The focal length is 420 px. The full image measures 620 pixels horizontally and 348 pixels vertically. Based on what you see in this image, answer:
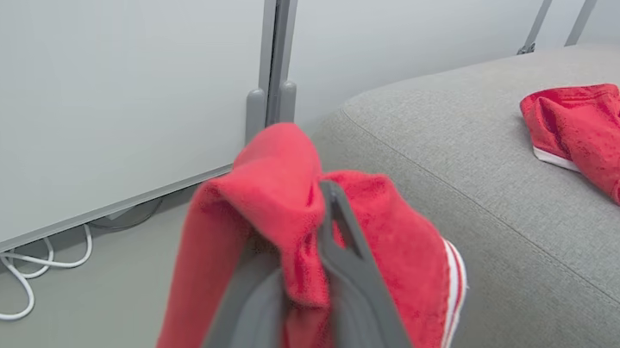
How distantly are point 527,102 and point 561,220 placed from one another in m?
0.19

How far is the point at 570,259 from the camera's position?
15.04 inches

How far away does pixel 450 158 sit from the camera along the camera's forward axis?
48.4 cm

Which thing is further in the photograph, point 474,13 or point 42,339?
point 474,13

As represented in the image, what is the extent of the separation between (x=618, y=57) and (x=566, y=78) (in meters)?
0.32

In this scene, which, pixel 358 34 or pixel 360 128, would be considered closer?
pixel 360 128

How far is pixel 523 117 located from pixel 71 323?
27.88 inches

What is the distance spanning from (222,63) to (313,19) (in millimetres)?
211

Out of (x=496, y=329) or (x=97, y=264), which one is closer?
(x=496, y=329)

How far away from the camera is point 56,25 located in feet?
1.78

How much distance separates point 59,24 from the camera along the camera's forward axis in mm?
545

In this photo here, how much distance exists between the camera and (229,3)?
68.6 centimetres

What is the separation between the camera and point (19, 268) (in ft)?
2.31

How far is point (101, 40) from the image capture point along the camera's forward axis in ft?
1.93

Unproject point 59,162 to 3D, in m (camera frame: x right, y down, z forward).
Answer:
(-0.383, -0.018, 0.646)

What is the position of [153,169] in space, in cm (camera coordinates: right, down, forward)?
(-28.2, -0.9, 76.4)

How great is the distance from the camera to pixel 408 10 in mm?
986

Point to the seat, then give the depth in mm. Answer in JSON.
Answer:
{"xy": [541, 257], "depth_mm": 393}
